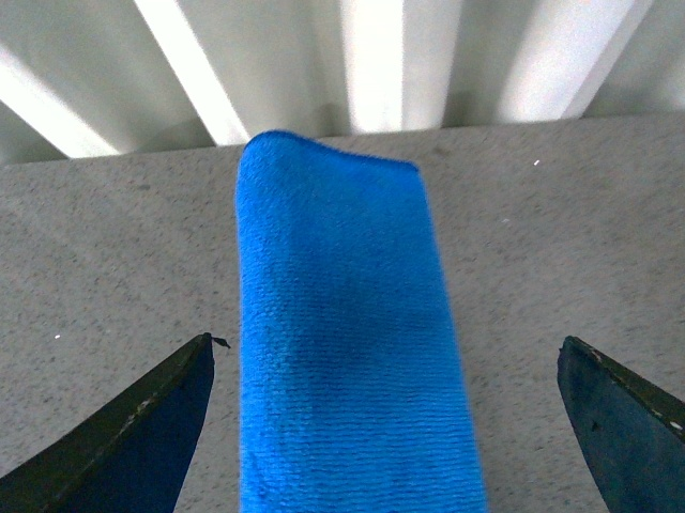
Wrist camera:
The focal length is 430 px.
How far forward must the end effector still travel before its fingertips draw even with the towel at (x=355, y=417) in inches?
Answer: 1.6 inches.
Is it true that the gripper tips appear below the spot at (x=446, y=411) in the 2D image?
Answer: No.
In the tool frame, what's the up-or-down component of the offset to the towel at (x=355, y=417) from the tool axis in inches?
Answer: Down 2.8 inches.
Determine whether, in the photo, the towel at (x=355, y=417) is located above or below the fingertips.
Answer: Below.
